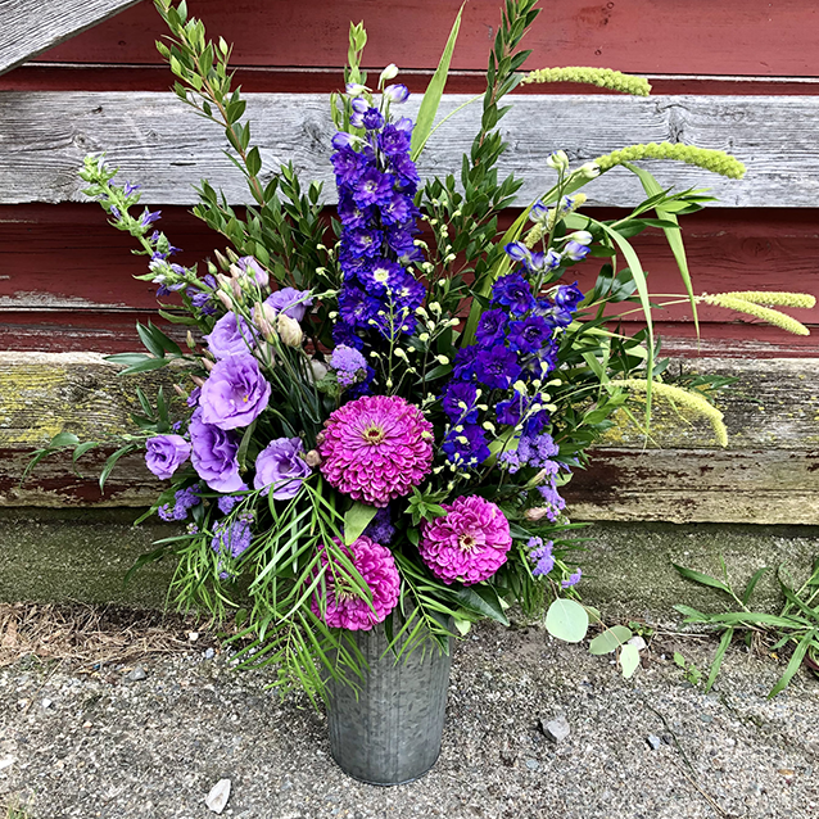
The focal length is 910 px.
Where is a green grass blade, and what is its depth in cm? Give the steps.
Position in the image: (670, 236)
Endpoints: (643, 168), (698, 338)
Size in pixels = √((698 - 643)² + (338 - 168)²) = 179 px
Actual size ≈ 15.9 cm
Depth = focal length · actual size / size in pixels = 910 · 15.9 / 179 = 80.8 cm
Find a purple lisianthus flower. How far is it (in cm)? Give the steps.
Position in the image: (215, 455)
Endpoints: (194, 412), (232, 491)
Size in pixels = √((232 - 194)² + (491 - 412)²) = 88 px
Actual size ≈ 8.4 cm
Depth = focal length · actual size / size in pixels = 910 · 8.4 / 88 = 86.9 cm
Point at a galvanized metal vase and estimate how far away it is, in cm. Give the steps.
Position in the image: (389, 713)
Endpoints: (369, 783), (430, 641)
Size in pixels = √((430 - 369)² + (783 - 641)²) = 155 px
Actual size ≈ 18.6 cm
Depth = focal length · actual size / size in pixels = 910 · 18.6 / 155 = 109.2 cm
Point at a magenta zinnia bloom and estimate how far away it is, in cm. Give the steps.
Position in the image: (376, 448)
Endpoints: (321, 469), (431, 428)
Size in pixels = √((431 - 321)² + (469 - 428)²) = 117 px
Actual size ≈ 11.4 cm
Depth = focal length · actual size / size in pixels = 910 · 11.4 / 117 = 88.7 cm
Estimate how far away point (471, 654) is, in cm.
139.2
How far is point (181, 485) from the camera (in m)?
0.966
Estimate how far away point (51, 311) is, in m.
1.448
